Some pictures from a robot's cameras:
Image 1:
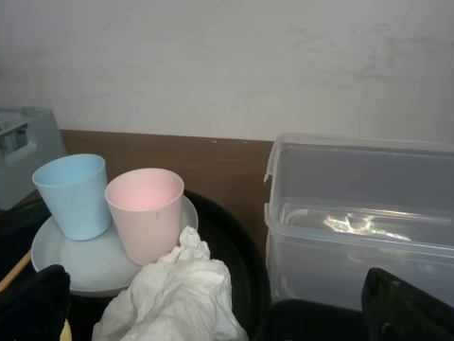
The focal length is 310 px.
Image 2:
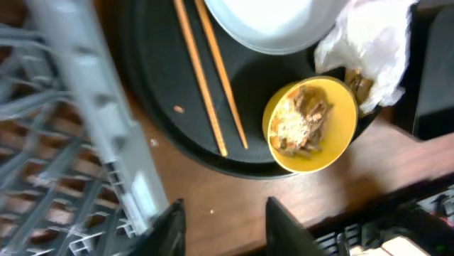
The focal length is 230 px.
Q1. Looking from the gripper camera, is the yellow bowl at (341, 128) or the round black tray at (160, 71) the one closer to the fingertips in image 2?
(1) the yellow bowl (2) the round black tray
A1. (2) the round black tray

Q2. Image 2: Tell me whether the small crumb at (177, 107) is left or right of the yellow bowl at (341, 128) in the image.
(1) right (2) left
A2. (2) left

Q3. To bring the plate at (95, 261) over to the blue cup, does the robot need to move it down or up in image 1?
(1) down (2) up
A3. (2) up

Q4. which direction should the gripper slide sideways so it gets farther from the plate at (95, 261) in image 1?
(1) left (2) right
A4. (2) right

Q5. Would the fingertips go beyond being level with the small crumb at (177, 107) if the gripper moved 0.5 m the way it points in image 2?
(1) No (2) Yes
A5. (2) Yes

